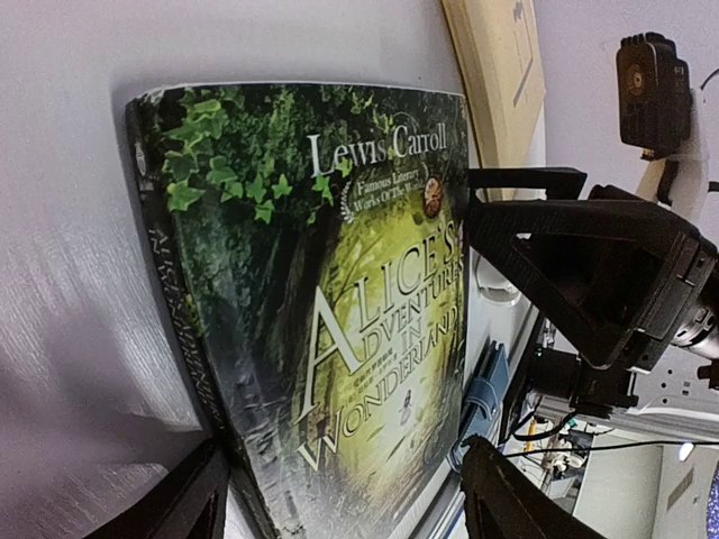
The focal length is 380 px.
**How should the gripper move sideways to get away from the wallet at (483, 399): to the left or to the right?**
Left

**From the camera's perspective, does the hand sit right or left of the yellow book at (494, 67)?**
Left

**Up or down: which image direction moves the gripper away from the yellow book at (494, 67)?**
Down

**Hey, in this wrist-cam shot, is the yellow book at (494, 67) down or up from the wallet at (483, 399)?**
Up

